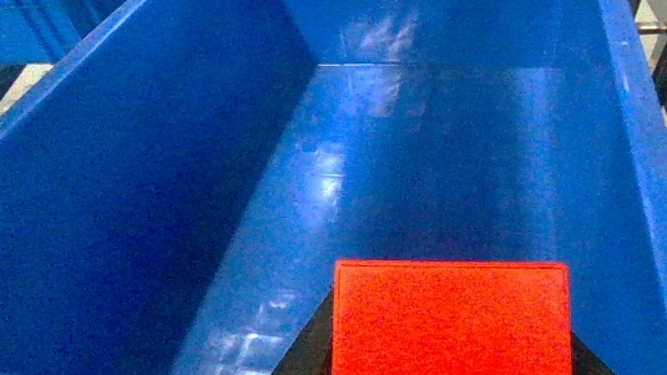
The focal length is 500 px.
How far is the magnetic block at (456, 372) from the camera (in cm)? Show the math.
Physical size ≈ 3.4 cm
Edges: (331, 372), (572, 372)
Apparent size = 572 − 331 = 241 px
Distance = focal length × physical size ÷ apparent size = 500 × 3.4 ÷ 241 = 7.1 cm
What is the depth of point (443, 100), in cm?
53.8
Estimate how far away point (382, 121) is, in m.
0.523
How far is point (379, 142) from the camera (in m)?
0.503
